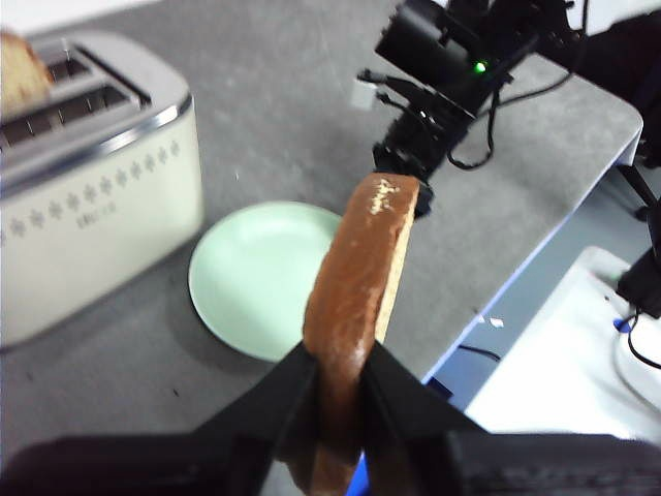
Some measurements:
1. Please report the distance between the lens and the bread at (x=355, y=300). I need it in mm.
103
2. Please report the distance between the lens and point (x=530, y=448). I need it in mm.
55
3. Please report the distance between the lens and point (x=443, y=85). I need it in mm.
449
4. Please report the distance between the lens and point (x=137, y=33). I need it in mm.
740
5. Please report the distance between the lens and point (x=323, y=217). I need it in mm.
547
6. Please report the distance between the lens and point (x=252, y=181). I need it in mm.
587
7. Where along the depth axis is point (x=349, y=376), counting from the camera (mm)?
102
